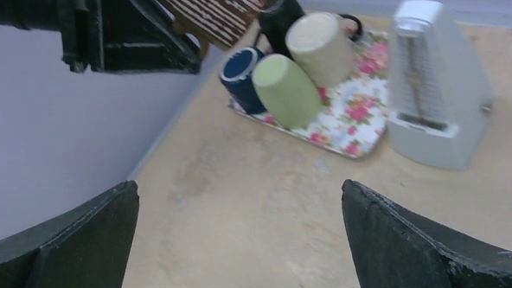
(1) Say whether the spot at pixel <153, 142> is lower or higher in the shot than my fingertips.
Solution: higher
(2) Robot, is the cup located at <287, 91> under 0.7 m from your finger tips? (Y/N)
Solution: Y
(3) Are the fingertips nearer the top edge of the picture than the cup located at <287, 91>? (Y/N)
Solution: N
